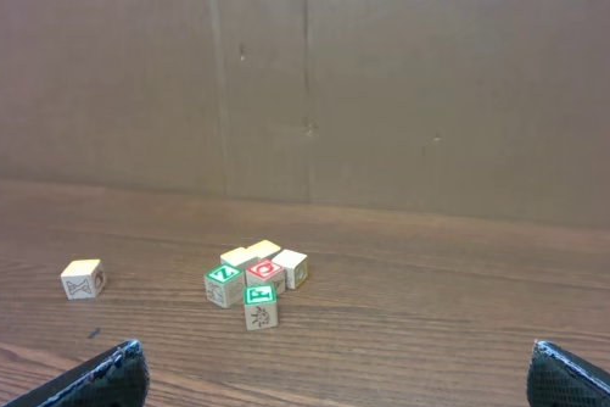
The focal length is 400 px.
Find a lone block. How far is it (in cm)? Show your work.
Pixel: (84, 279)
Edges: (82, 259), (84, 298)
Size in the image = sqrt((84 - 82)**2 + (298 - 259)**2) = 39 px
Actual size ~ 4.2 cm
Depth = focal length * actual size / size in the image = 400 * 4.2 / 39 = 43.1 cm
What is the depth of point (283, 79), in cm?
58.9
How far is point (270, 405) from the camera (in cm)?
30.2
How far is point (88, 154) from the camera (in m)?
0.717
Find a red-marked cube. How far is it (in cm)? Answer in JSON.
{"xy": [267, 268], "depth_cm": 42.2}
